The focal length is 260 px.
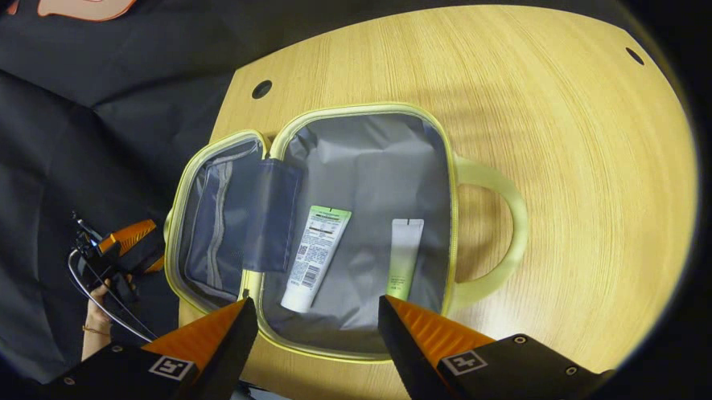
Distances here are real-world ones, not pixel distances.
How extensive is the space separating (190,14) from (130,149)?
1.760ft

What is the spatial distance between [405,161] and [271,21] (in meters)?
0.42

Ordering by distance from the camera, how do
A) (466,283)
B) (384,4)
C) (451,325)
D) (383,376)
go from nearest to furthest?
1. (451,325)
2. (466,283)
3. (383,376)
4. (384,4)

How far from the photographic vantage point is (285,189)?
32.2 centimetres

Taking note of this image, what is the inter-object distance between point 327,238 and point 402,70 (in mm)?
307

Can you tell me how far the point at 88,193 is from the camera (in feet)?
1.66

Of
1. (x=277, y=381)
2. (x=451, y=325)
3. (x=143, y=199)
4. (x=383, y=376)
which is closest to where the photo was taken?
(x=451, y=325)

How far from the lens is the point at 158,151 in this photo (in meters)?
0.64

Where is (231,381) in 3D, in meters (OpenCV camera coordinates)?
(-0.050, 0.094, 0.078)

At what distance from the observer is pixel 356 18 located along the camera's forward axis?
1.309 ft

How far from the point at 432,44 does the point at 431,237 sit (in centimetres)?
34.6

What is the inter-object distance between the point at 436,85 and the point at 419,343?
1.172 ft

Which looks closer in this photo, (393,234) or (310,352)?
(310,352)

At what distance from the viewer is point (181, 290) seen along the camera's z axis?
31.3cm

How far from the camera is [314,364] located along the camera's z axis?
0.954 ft

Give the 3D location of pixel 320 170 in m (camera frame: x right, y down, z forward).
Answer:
(-0.049, -0.047, 0.357)

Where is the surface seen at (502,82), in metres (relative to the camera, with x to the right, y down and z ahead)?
(0.219, -0.183, 0.291)

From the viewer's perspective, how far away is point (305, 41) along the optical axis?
1.530ft

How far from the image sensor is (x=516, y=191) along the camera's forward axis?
0.22m

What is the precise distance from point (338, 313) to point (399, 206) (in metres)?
0.16

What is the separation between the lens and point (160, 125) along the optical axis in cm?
56.7

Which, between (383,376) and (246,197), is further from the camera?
(246,197)

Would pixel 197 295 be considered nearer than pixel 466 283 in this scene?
No
